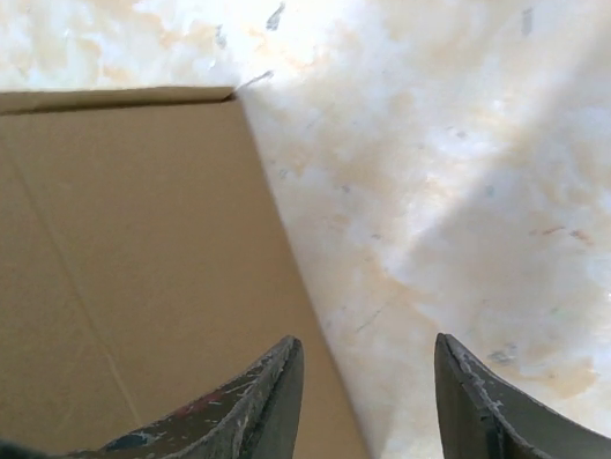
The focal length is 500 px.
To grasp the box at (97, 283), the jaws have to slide left.
